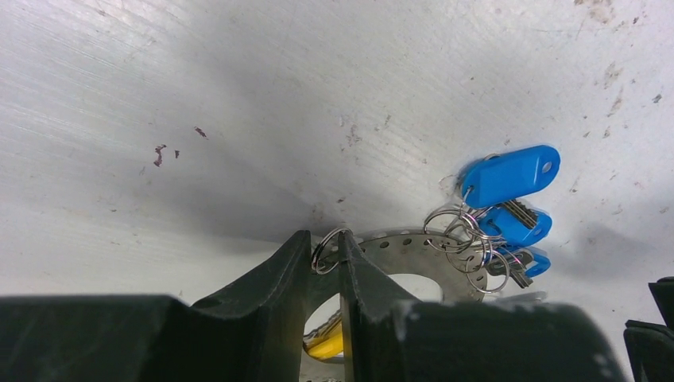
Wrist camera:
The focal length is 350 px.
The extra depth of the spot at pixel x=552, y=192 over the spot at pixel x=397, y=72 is 56 millimeters.
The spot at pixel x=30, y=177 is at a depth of 108 millimeters.
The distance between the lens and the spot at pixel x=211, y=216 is 132 millimeters.
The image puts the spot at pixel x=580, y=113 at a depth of 142 millimeters.
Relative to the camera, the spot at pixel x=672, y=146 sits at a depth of 168 millimeters.
